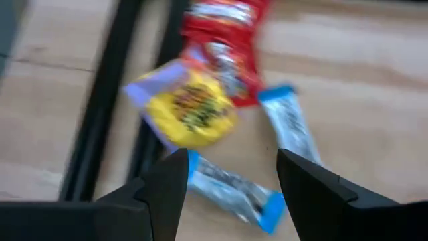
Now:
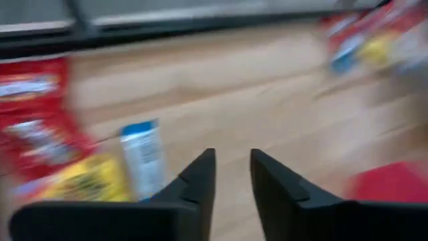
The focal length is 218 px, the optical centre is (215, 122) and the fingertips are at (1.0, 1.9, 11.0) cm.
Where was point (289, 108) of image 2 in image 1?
out of view
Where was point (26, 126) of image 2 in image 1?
[219, 47]
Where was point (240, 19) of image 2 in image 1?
out of view
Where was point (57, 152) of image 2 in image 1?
[232, 83]
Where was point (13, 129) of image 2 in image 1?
[212, 46]
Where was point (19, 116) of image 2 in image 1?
[216, 37]
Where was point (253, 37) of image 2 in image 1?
out of view
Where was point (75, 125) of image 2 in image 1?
[254, 63]
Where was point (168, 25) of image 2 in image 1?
out of view
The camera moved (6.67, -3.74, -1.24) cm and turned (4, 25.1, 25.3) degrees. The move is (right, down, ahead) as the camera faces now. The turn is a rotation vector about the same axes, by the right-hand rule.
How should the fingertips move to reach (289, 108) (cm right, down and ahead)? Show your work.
Match in image 1: out of view, so can't triangulate
Depth by eye ≈ 30.3 cm
Right of the camera = (x - centre x) · depth / focal length = (289 - 215) · 30.3 / 218 = 10.3 cm
Down from the camera = (y - centre y) · depth / focal length = (108 - 122) · 30.3 / 218 = -1.9 cm
From the fingertips = (right, down, depth) - fingertips = (10.3, -1.9, 30.3) - (1.0, 1.9, 11.0) = (9.3, -3.8, 19.3) cm
Would the fingertips close on that exact spot? no
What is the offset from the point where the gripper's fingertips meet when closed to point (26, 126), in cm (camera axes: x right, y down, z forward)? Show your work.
Match in image 1: (219, 47)
Lens distortion: small
Without the rotation = (219, 47) rotated by (-4, -25.1, -25.3) degrees = (88, 84)
Parallax in x = 88 - 26 = 62 px
Pixels from centre = 88 - 215 = -127 px
Depth = (focal length · move right - pixels from centre · move ahead) / parallax = (218 · 6.67 - (-127) · (-1.24)) / 62 = (1454.06 - 157.48) / 62 = 1296.58 / 62 = 20.9 cm
Right of the camera ≈ -18.4 cm
Down from the camera ≈ 0.4 cm
From the fingertips = (right, down, depth) - fingertips = (-18.4, 0.4, 20.9) - (1.0, 1.9, 11.0) = (-19.4, -1.5, 9.9) cm
Would the fingertips close on that exact spot? no
